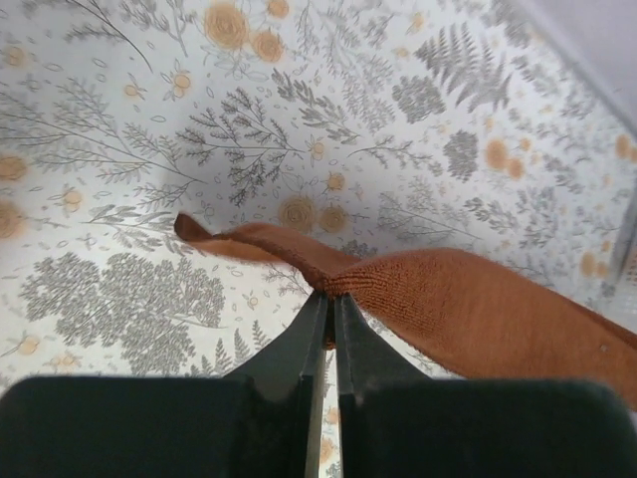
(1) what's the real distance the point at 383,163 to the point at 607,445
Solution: Approx. 45.2 centimetres
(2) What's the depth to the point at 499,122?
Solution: Approx. 54.1 centimetres
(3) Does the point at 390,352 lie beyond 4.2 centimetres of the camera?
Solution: Yes
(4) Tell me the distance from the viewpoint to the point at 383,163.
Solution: Approx. 46.8 centimetres
